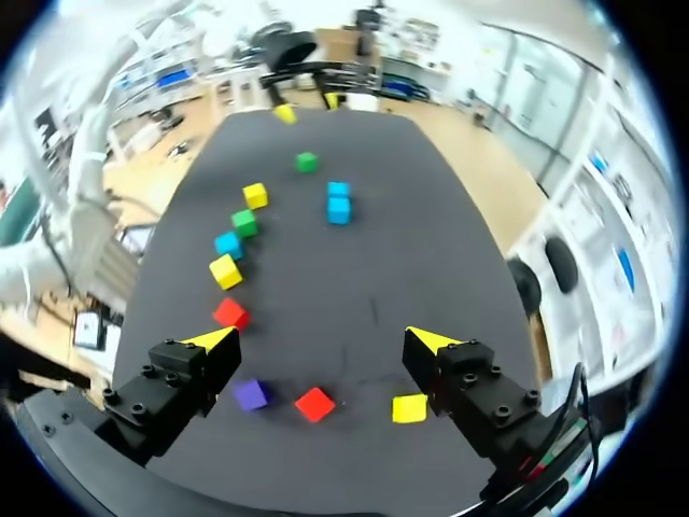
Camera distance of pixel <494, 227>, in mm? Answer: 1550 mm or so.
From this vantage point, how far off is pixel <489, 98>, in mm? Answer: Somewhere near 2835 mm.
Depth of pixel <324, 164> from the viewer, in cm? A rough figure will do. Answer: It's about 47 cm away.
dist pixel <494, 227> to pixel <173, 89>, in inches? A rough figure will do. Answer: Around 216 in, point to point.
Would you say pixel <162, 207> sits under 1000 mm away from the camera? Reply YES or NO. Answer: NO
